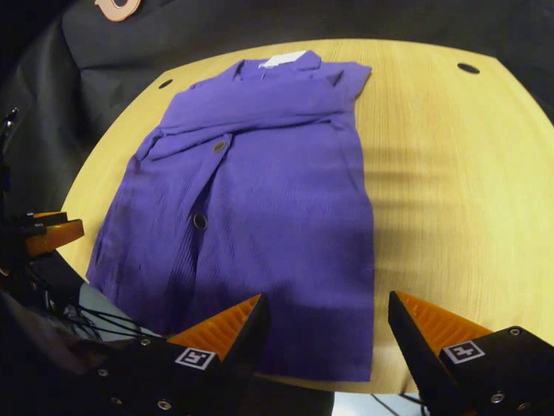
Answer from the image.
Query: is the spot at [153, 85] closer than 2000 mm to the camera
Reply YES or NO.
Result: YES
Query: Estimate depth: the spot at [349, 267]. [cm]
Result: Roughly 19.0 cm from the viewpoint.
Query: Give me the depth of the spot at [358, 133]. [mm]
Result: I'd say 270 mm.
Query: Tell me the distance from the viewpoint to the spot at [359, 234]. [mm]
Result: I'd estimate 202 mm.
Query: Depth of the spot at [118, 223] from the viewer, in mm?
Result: Its depth is about 290 mm.
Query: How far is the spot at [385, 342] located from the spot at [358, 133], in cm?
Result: Roughly 26.6 cm in a straight line.
